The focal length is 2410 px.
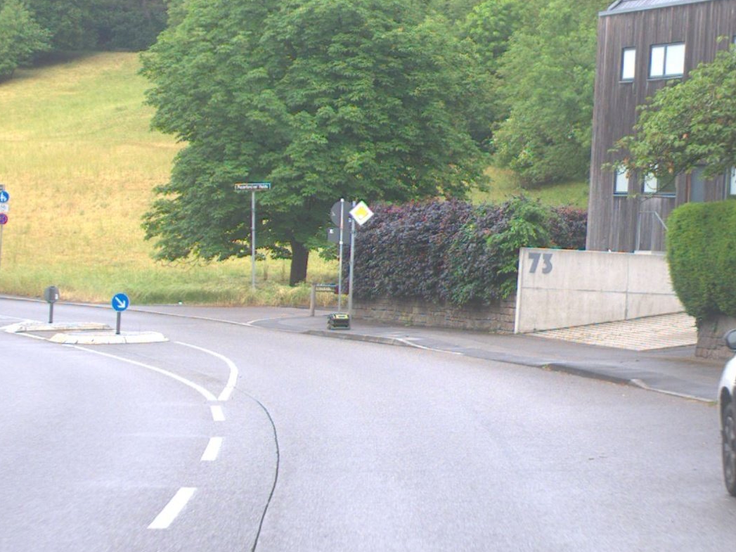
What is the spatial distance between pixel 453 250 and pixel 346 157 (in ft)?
72.7

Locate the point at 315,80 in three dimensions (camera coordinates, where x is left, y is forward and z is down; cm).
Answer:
(170, 7887, -633)

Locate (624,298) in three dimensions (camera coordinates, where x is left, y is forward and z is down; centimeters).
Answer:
(-554, 5190, 49)

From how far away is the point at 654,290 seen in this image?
52096 mm

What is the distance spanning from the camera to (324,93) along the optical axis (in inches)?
3081

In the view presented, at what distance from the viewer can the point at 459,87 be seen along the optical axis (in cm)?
7917

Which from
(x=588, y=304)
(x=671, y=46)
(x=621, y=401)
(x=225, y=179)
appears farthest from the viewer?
(x=225, y=179)

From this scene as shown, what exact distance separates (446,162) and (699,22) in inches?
908

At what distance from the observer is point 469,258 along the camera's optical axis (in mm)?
54447

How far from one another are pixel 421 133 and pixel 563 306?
27.9 m

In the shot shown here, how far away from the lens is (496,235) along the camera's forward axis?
52.8m

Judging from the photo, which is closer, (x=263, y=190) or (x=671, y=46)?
(x=671, y=46)

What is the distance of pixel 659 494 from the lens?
17.2 metres

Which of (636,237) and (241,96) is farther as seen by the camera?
(241,96)

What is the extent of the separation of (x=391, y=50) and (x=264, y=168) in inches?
223

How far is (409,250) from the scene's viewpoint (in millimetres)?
58822

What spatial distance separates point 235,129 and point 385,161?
5.40m

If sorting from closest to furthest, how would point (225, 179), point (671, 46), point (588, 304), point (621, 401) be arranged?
point (621, 401)
point (588, 304)
point (671, 46)
point (225, 179)

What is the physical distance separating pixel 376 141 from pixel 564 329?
2763cm

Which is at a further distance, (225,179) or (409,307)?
(225,179)

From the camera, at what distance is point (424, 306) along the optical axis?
2296 inches

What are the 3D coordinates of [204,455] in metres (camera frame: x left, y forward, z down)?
(1.44, 21.19, 1.57)

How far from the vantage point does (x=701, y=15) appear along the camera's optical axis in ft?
189
